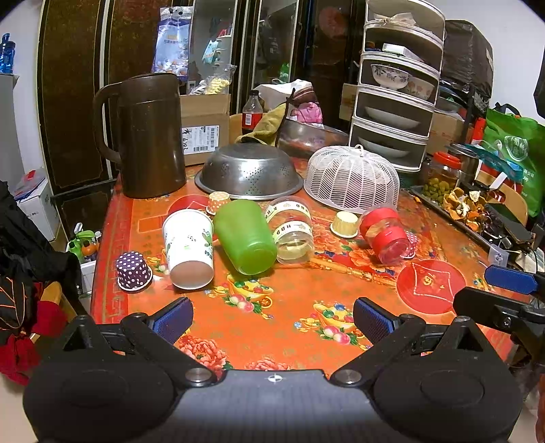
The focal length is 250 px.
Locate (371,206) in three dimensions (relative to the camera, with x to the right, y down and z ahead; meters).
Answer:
(0.189, -0.066, 0.457)

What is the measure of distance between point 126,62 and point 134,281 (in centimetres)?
95.6

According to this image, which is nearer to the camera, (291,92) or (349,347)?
(349,347)

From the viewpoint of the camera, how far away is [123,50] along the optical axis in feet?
2.145

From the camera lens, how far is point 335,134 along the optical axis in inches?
28.16

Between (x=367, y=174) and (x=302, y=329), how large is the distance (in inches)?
12.99

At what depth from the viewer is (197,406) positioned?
0.153 feet

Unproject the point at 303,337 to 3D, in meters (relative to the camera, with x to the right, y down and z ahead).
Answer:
(0.033, 0.102, 0.253)

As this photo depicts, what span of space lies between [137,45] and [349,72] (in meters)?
1.105

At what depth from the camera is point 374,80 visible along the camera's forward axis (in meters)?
0.514

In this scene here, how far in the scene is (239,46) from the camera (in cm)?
89.3

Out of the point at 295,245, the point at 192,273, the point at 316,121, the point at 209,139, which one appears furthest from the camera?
the point at 316,121

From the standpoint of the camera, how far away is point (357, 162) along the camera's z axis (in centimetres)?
46.8

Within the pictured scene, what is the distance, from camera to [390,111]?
21.77 inches

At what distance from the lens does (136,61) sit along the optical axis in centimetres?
70.9

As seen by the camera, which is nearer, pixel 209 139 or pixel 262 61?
pixel 209 139

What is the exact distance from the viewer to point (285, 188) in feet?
1.741

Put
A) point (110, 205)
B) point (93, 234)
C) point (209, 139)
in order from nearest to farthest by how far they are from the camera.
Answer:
point (110, 205) → point (209, 139) → point (93, 234)

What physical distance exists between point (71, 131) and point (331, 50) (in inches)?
51.59

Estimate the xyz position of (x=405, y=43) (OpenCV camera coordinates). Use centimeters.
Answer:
(33.1, -49.1, 41.6)

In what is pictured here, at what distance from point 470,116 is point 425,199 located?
0.636 meters

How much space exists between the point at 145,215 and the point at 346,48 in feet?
4.439

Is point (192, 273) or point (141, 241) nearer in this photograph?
point (192, 273)
